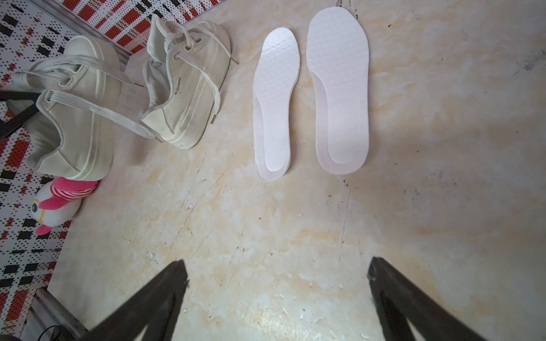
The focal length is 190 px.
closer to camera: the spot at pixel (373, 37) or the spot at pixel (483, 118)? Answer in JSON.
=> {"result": "spot at pixel (483, 118)"}
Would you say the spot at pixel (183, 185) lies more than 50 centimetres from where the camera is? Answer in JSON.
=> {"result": false}
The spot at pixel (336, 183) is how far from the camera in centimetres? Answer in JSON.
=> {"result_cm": 22.5}
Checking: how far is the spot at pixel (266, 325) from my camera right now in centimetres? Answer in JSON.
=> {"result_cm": 21.9}
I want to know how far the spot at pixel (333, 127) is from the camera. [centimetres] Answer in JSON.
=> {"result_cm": 23.6}
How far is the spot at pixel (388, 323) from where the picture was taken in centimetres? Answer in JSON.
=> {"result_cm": 8.0}
